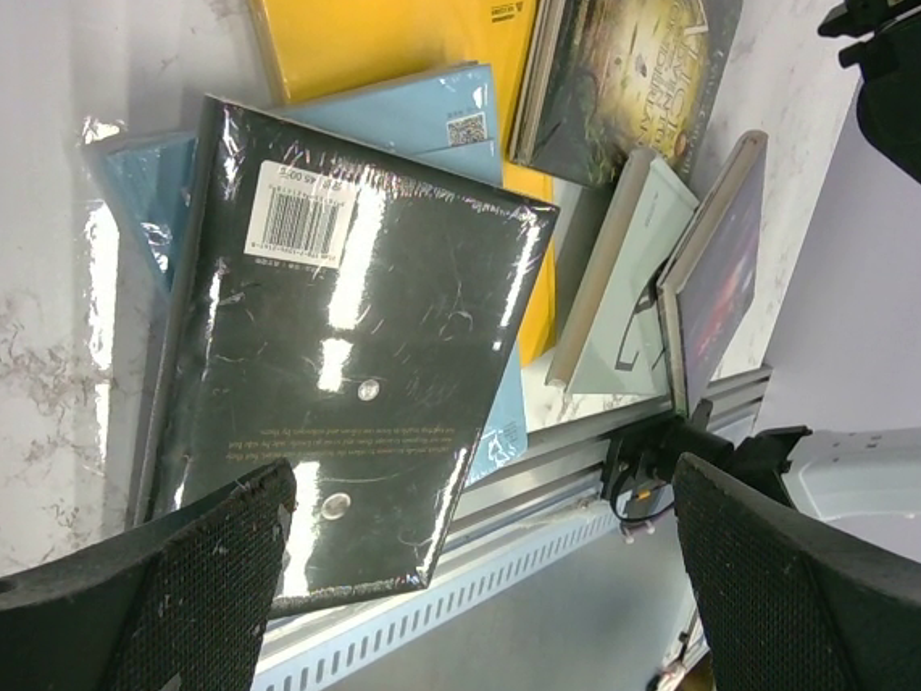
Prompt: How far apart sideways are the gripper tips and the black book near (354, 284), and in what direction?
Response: Left: 4.9cm.

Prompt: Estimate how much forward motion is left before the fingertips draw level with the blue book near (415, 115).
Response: 15.8cm.

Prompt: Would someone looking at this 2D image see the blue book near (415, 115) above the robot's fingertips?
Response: Yes.

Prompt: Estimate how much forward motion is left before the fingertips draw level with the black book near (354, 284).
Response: 10.2cm.

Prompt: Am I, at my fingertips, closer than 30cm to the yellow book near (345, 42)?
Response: Yes.

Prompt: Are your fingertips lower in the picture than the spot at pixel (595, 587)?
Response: No.

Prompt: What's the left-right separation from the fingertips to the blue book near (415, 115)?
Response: Left: 2.6cm.

